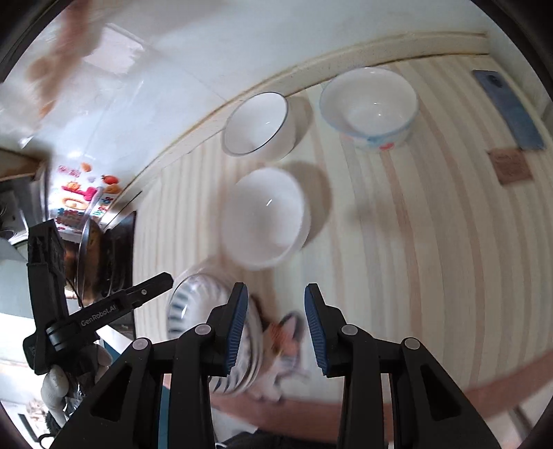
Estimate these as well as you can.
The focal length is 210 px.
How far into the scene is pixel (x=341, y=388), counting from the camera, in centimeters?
18.5 centimeters

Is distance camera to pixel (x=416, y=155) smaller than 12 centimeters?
no

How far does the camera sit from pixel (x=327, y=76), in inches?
10.4 inches

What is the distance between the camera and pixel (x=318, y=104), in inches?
10.6 inches

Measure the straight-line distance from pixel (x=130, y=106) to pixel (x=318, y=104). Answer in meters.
0.333 meters

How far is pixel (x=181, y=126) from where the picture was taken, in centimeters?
36.4 centimeters

